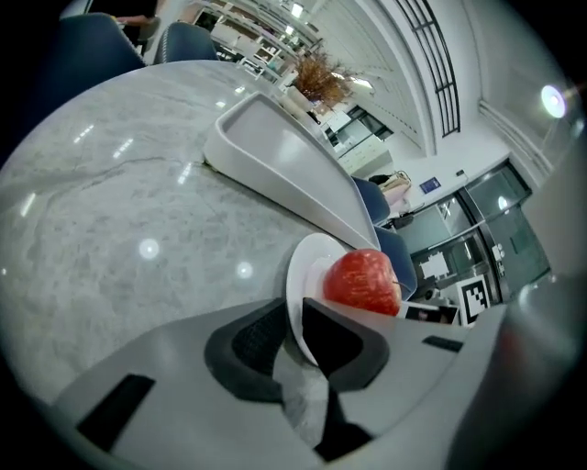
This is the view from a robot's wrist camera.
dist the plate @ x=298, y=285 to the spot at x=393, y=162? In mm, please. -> I get 4459 millimeters.
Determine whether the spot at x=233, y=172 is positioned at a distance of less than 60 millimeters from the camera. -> Nope
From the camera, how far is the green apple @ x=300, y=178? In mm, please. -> There isn't a green apple in this view.
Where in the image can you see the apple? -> x=362, y=281
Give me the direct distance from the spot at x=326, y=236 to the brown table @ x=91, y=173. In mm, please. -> This photo doesn't show any brown table.
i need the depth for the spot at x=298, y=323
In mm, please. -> That's 104 millimeters.
